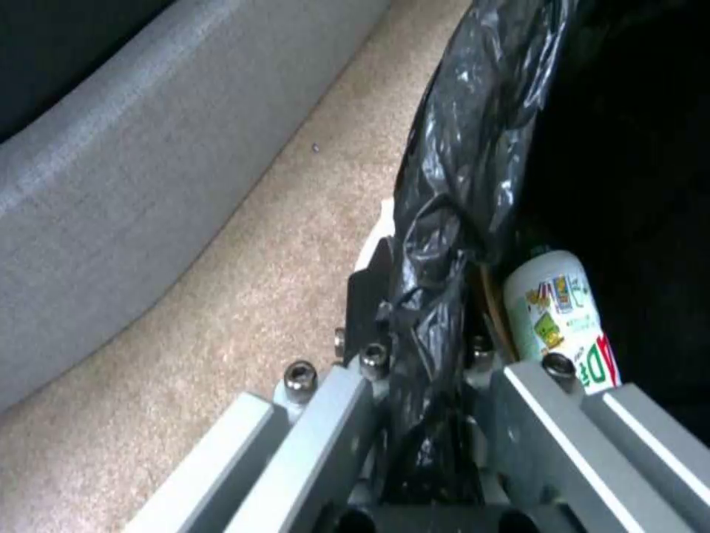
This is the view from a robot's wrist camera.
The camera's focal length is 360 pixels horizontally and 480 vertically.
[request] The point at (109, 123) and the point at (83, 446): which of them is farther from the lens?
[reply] The point at (83, 446)
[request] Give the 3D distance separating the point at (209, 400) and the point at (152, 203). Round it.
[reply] 7 inches
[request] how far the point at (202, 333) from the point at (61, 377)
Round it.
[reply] 7 inches
